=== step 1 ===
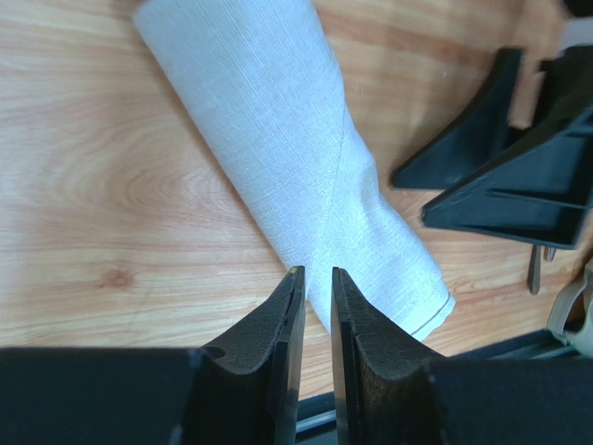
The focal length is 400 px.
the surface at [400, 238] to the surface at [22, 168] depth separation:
0.07 metres
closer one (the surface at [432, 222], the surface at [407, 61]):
The surface at [432, 222]
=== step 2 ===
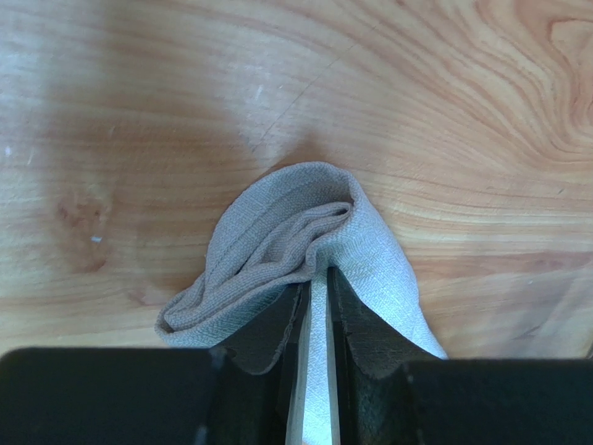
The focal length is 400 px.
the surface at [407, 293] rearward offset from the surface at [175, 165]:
0.05 metres
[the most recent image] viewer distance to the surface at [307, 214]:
0.13 metres
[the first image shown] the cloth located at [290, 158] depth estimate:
0.21 metres
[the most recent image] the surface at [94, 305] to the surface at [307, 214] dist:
0.07 metres
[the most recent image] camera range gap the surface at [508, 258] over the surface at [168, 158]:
0.09 metres
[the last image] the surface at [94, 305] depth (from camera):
0.13 metres
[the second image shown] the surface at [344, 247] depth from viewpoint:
0.14 metres
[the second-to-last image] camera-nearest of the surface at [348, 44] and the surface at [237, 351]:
The surface at [237, 351]
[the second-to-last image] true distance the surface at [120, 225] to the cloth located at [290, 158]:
0.09 metres
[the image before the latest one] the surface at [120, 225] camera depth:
0.21 metres
